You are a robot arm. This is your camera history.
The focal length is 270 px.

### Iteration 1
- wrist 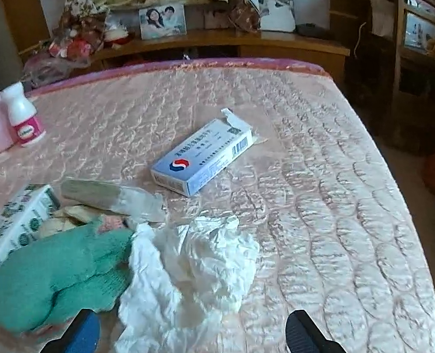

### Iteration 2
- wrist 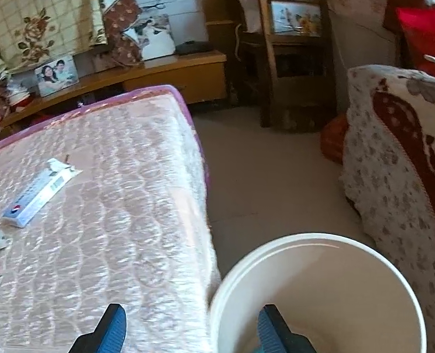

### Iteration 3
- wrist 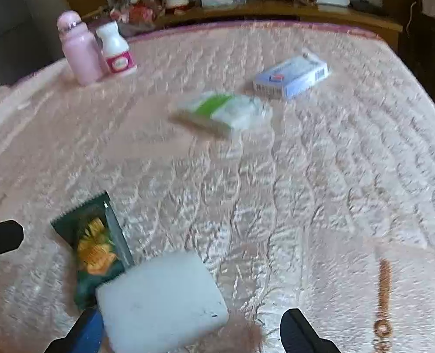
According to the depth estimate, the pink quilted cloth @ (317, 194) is 7in from the camera.
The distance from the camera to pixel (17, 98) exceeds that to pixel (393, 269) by 18in.
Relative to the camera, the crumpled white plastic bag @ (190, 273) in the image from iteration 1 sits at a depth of 6in.
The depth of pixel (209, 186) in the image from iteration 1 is 10in.
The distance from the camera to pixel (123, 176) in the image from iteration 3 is 9in.
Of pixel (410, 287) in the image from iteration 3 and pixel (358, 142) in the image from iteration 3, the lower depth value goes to pixel (410, 287) in the image from iteration 3.
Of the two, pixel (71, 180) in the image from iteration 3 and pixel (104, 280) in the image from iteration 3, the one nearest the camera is pixel (104, 280) in the image from iteration 3.
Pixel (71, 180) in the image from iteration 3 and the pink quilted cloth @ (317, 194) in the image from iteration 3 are 9in apart.
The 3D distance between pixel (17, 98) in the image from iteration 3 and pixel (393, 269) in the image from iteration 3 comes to 33in.
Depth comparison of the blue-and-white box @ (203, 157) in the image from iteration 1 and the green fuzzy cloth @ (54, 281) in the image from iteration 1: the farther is the blue-and-white box.
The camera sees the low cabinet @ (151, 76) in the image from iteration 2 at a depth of 52in.
